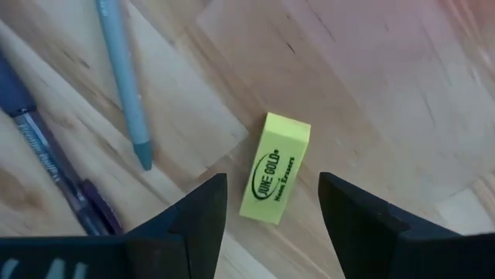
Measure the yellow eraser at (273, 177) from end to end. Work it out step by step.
Physical span: about 5.0 cm
Endpoints: (261, 220), (290, 118)
Apparent span = sqrt((290 - 261)^2 + (220 - 118)^2) = 106 px
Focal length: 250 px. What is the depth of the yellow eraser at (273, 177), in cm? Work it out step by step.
Depth = focal length * physical span / apparent span = 250 * 5.0 / 106 = 11.8 cm
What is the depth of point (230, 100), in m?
0.11
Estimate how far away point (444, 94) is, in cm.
10.6
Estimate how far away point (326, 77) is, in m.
0.11
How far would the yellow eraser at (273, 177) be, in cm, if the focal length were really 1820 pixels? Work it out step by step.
Depth = focal length * physical span / apparent span = 1820 * 5.0 / 106 = 85.8 cm
